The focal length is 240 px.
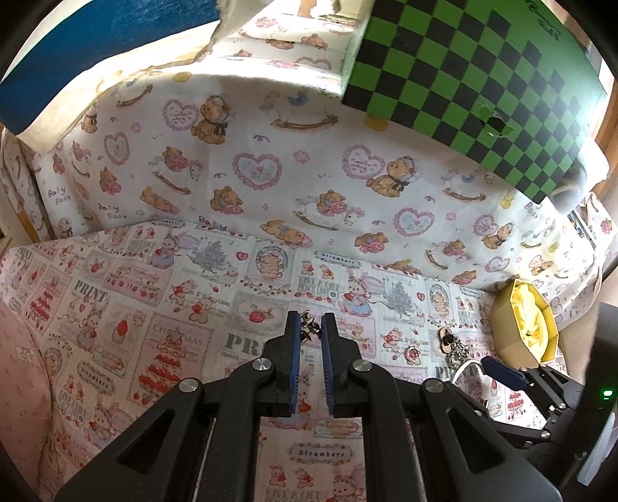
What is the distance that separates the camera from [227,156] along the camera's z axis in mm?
153

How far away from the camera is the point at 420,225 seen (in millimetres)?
186

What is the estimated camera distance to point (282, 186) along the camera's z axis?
170 mm

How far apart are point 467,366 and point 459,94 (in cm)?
22.8

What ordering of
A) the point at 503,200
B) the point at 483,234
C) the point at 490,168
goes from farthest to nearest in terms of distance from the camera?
the point at 483,234 → the point at 503,200 → the point at 490,168

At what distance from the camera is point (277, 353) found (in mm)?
82

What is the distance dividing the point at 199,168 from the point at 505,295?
35.2 cm

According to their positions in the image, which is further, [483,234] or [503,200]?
[483,234]

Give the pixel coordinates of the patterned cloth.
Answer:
(155, 309)

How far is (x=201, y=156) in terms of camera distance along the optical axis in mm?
153

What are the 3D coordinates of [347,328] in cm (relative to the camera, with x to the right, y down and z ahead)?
(3.2, 5.6, 18.0)

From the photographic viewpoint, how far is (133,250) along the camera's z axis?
18.4 cm

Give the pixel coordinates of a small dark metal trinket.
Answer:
(310, 330)

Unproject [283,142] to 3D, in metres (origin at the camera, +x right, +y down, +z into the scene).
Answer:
(-0.015, -0.075, 0.142)

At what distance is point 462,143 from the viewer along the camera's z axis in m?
0.104

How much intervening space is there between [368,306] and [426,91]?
168mm

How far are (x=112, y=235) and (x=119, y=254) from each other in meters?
0.039

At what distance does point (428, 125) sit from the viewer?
101 millimetres

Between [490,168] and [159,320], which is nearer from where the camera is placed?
[490,168]
